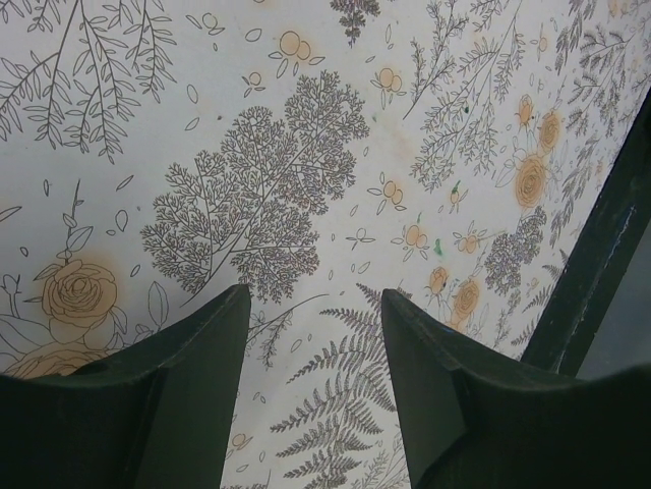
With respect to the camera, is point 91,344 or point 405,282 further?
point 405,282

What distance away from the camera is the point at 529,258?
0.33 metres

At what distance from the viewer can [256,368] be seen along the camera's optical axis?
21.1cm

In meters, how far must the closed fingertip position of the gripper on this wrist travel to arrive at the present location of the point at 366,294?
0.10

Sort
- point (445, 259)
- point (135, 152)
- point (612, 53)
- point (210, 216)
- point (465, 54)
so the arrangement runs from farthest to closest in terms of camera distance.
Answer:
point (612, 53), point (445, 259), point (465, 54), point (210, 216), point (135, 152)

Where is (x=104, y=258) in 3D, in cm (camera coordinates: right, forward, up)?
(-8.6, 16.1, -0.4)

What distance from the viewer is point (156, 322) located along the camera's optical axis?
17.8cm

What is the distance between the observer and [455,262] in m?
0.28

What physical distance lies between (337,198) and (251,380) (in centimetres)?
10.7

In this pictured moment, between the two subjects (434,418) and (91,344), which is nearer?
(434,418)

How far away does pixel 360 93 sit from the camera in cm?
20.9

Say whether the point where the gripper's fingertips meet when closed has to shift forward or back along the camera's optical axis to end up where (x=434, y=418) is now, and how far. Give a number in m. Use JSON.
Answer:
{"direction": "back", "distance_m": 0.068}

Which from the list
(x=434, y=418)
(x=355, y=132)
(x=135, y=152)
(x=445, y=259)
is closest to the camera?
(x=434, y=418)

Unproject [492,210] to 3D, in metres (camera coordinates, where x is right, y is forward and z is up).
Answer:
(0.129, 0.291, 0.028)

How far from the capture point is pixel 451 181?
0.855ft

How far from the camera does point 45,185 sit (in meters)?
0.14

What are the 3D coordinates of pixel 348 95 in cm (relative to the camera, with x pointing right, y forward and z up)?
(1.6, 20.5, 7.9)

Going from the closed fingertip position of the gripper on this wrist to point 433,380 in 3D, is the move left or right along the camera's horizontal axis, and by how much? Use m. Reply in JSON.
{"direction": "right", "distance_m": 0.026}

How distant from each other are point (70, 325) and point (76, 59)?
3.99 inches

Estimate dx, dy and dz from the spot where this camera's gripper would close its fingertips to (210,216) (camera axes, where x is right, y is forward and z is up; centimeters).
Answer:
(-4.7, 3.1, 3.2)

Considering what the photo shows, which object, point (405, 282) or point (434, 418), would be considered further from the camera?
point (405, 282)

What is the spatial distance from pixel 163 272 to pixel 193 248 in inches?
0.66

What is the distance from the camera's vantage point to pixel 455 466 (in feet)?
0.24

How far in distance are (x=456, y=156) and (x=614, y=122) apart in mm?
218

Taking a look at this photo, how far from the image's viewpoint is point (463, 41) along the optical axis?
9.46 inches

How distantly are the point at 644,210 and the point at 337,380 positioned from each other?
1.383 feet

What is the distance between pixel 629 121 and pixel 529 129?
16.4 centimetres
